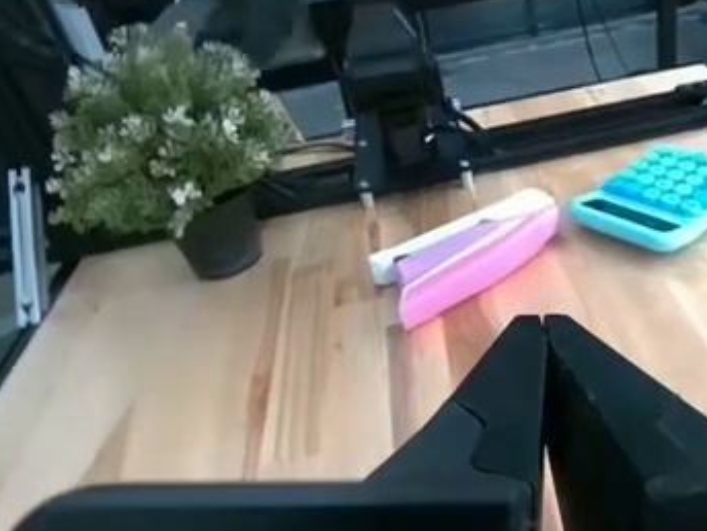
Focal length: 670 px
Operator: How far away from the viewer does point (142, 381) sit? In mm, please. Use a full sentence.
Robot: In camera coordinates, point (142, 381) has a depth of 554 millimeters.
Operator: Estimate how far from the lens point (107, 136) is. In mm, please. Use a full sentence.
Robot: Relative to the camera, point (107, 136) sits at a depth of 537 millimeters.
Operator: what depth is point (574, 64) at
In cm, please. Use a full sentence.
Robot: The estimated depth of point (574, 64) from the camera is 309.5 centimeters.
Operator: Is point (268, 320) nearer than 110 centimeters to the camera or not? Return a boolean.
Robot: True
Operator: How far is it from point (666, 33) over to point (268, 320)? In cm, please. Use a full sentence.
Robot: Point (666, 33) and point (268, 320) are 254.0 centimeters apart.
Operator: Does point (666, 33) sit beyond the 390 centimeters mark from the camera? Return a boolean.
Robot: False
